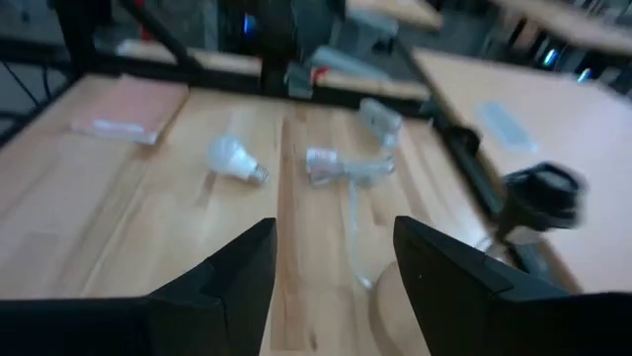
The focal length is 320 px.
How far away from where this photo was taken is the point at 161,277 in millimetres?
341

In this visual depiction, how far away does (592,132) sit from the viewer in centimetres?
83.4

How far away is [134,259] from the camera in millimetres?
351

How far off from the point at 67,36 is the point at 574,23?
9.585ft

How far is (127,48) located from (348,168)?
55.4 cm

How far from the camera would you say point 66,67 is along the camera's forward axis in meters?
0.605

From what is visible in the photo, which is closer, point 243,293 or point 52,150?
point 243,293

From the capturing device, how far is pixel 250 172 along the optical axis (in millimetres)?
462

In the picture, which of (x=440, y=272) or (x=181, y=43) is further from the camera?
(x=181, y=43)

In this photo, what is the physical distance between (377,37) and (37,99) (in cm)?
121.4

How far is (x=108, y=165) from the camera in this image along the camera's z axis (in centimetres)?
44.7

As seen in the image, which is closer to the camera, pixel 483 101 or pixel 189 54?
pixel 189 54

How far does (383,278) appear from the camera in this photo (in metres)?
0.355

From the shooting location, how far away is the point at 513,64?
304.8 centimetres

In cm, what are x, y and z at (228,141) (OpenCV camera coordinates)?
(-12.4, -4.9, 46.8)

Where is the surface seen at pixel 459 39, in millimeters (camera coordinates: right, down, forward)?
(1598, -1495, 3514)

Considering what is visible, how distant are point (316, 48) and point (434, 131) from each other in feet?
1.495

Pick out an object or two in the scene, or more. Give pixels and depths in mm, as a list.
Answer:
- socket (538, 196): 215 mm
